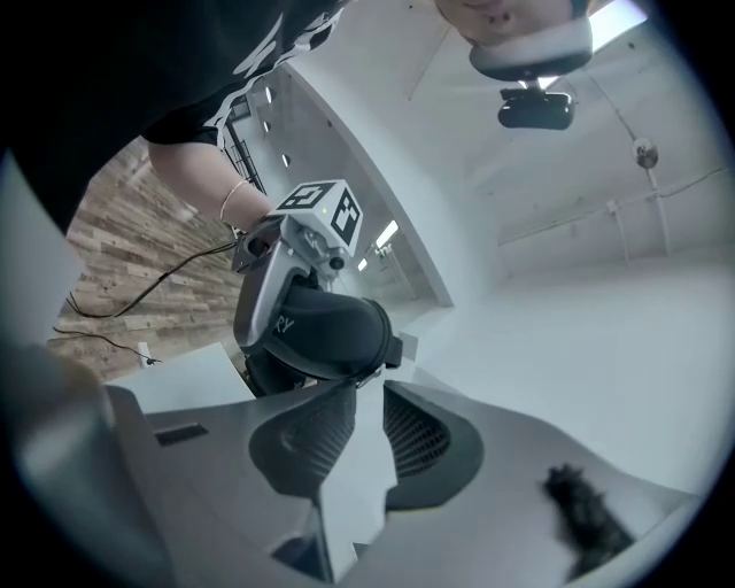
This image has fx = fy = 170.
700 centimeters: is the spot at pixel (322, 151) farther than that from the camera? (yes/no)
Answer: no
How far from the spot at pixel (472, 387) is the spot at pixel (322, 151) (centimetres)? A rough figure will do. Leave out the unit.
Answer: 700
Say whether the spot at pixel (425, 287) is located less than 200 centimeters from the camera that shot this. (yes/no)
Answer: no
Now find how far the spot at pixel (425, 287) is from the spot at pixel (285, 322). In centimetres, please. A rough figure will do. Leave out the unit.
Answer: 415
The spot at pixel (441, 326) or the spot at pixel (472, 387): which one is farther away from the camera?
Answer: spot at pixel (441, 326)
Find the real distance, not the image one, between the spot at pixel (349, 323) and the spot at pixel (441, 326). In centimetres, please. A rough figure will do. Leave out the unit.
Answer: 154
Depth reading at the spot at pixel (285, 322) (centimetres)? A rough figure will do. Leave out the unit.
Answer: 12
